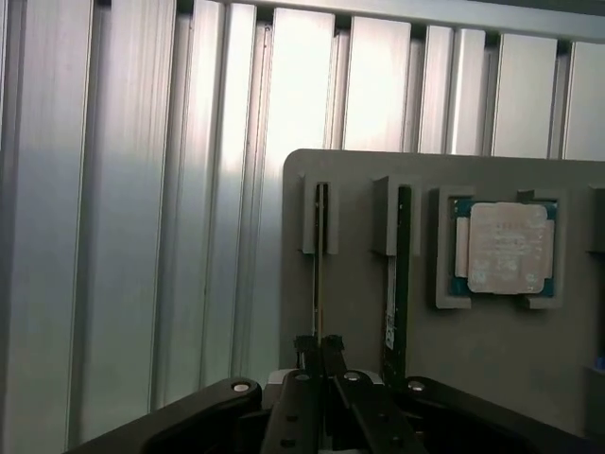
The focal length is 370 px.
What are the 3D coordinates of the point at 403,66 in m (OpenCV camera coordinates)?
(0.053, -0.086, 0.193)

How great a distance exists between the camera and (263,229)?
18.8cm

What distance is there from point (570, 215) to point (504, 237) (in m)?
0.048

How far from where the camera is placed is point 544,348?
0.625 feet

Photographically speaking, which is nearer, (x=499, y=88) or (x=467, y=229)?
(x=467, y=229)

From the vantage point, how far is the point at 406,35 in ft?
0.632

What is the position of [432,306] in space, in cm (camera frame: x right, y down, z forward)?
(6.6, 3.8, 18.6)

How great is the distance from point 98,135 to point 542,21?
0.238m

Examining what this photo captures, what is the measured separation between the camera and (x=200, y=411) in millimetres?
88

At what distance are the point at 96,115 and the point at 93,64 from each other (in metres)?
0.026

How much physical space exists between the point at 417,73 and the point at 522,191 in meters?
0.081

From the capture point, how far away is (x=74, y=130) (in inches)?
7.18

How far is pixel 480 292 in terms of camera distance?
0.187 meters

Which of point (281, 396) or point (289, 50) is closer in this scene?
point (281, 396)

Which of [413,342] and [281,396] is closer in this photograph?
[281,396]

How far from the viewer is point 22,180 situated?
0.181 metres

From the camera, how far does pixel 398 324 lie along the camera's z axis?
0.166m
